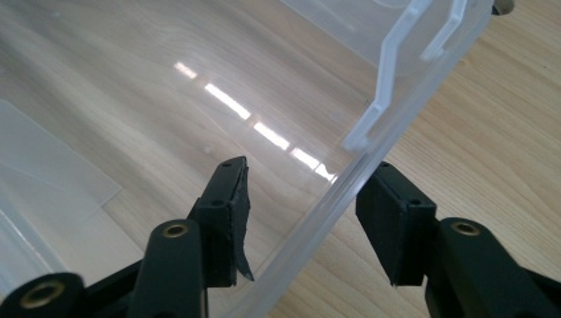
The range from the camera to point [547, 134] is 21.6 cm.
The depth of point [218, 84] is 20.6 cm.
Between point [262, 125] and point [547, 134], the distance is 21.5 cm.
From the lens, point [27, 80] is about 19.4 cm away.
The camera is separated from point [262, 125] by 19.6 cm.
The range from the camera to point [286, 62] is 21.9 cm.
